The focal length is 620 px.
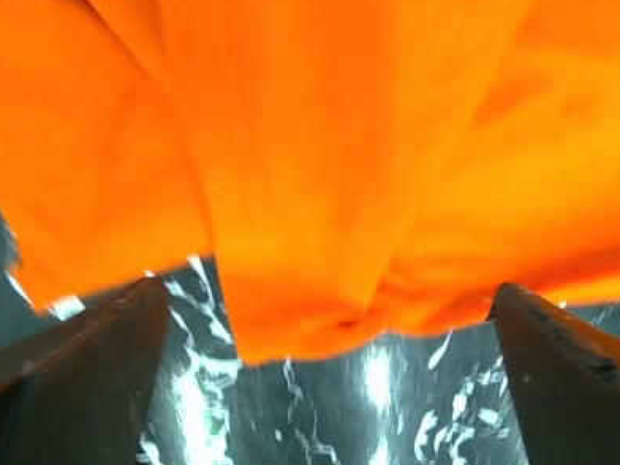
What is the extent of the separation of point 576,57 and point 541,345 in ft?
0.468

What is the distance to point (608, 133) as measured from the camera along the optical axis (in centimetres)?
23.6

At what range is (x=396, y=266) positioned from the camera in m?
0.261

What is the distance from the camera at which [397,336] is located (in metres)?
0.290

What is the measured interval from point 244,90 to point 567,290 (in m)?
0.164

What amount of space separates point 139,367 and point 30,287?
0.141 m

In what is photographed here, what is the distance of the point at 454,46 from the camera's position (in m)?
0.205

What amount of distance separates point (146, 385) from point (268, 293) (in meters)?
0.116

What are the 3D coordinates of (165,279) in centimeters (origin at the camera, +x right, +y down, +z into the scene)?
(-6.1, 2.0, 26.5)

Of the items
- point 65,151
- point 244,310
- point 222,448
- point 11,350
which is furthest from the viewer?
point 222,448

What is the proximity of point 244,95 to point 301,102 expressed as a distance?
0.019 meters

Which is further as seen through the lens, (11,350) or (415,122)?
(415,122)

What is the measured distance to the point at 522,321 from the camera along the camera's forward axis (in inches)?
5.17

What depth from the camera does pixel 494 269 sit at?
26.6 centimetres

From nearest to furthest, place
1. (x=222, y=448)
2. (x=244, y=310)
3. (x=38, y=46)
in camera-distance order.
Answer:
(x=38, y=46) → (x=244, y=310) → (x=222, y=448)

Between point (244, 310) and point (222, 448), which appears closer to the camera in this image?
point (244, 310)

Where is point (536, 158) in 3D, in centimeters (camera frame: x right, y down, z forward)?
(9.0, -2.9, 23.8)

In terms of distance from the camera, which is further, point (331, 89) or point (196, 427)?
point (196, 427)

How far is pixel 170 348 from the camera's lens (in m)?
0.284

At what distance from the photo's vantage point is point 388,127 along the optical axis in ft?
0.710

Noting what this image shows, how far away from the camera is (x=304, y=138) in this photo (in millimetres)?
216

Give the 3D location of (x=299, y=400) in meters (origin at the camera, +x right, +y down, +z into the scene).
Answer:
(-0.005, 0.082, 0.306)

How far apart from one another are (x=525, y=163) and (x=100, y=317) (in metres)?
0.179
